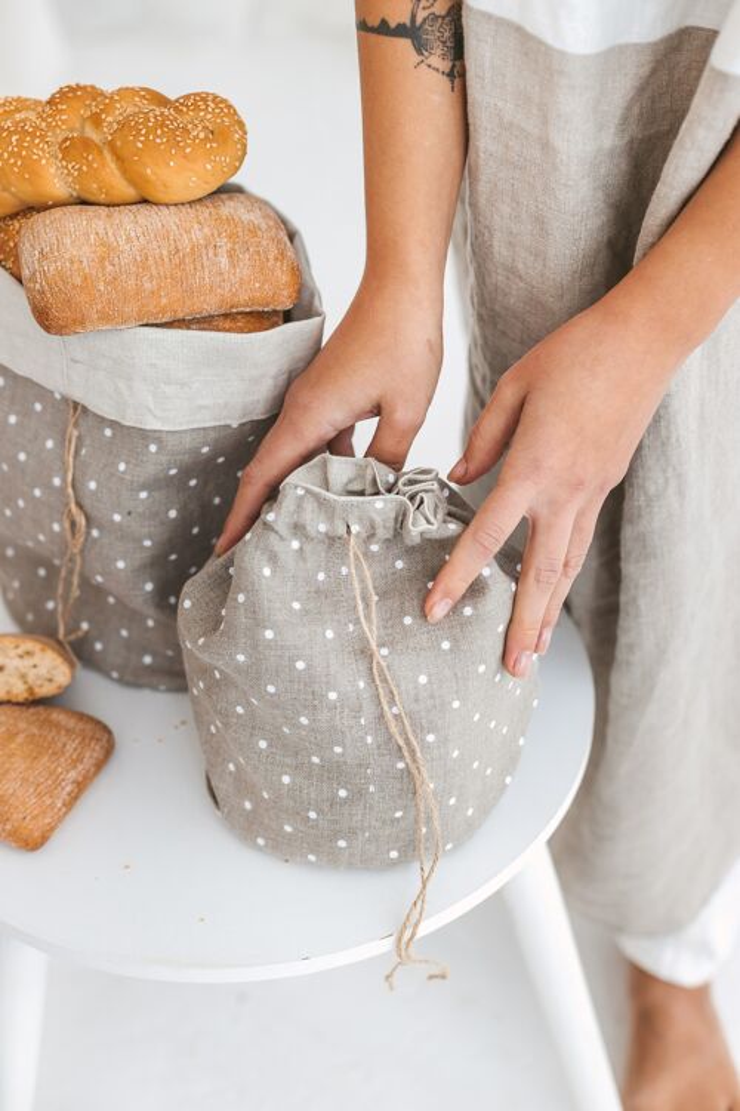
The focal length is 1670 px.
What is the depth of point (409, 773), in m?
0.872
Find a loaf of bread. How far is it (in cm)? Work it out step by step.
Location: (156, 264)
Edges: (22, 273), (295, 255)
Size in the image = sqrt((295 - 22)**2 + (273 - 255)**2) = 274 px
True size ~ 14.2 cm
Depth = focal length * true size / size in the image = 1670 * 14.2 / 274 = 86.5 cm
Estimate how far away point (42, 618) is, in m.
1.048
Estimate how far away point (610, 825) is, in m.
1.191
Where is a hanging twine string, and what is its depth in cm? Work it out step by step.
Location: (415, 772)
Edges: (352, 536), (432, 976)
Size in the image = sqrt((432 - 352)**2 + (976 - 536)**2) = 447 px
True size ~ 23.1 cm
Depth = focal length * true size / size in the image = 1670 * 23.1 / 447 = 86.3 cm
